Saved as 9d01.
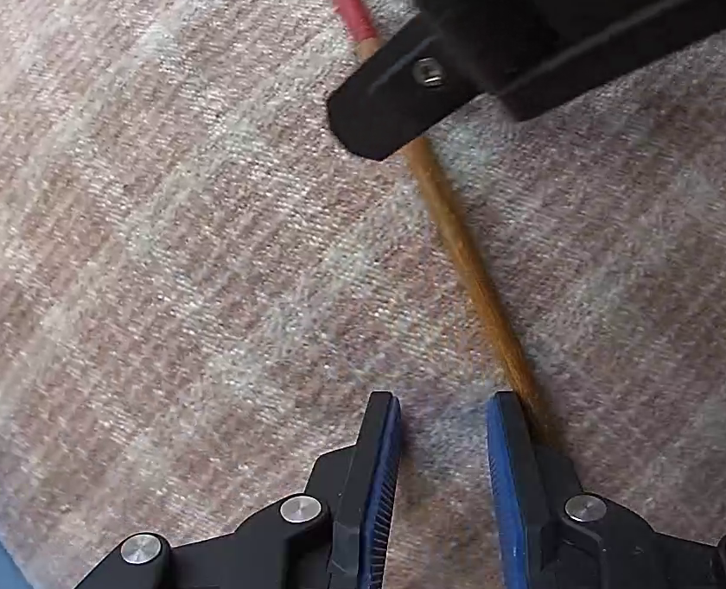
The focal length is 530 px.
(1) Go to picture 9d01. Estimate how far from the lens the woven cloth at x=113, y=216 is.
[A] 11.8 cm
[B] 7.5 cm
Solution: A
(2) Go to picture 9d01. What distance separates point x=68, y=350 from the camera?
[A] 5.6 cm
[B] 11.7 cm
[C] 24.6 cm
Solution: B
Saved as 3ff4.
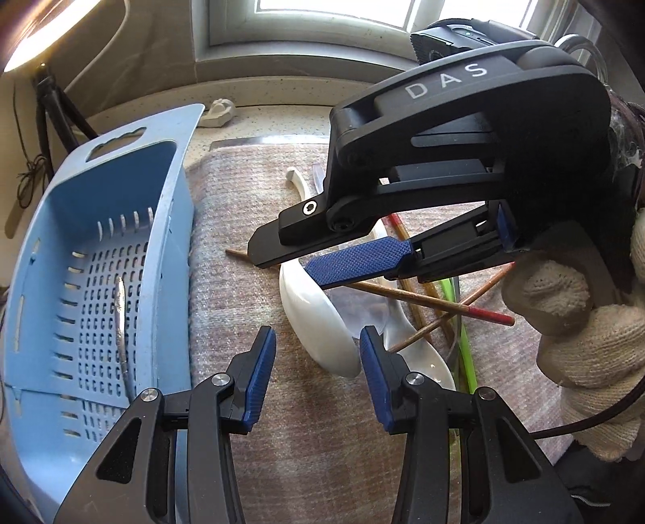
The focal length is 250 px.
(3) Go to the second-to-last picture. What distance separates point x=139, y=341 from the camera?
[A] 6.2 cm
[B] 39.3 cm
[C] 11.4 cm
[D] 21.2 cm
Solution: C
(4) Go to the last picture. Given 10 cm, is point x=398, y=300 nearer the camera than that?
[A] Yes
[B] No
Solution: B
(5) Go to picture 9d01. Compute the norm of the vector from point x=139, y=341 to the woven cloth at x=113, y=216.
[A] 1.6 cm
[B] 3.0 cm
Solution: B
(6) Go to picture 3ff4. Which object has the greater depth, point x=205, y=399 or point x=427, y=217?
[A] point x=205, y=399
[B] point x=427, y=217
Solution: B
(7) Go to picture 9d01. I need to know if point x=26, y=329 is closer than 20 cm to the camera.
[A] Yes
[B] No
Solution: A
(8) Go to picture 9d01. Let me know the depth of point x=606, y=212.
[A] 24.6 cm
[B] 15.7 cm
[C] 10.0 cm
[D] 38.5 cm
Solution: C
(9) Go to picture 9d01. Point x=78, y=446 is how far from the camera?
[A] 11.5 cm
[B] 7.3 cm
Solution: A
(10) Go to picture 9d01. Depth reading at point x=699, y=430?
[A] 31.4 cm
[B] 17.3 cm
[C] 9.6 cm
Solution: C
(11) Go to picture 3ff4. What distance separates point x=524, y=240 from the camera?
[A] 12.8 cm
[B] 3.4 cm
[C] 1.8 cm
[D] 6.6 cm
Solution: D
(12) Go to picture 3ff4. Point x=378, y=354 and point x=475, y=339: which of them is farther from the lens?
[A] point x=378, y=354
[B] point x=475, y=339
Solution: B
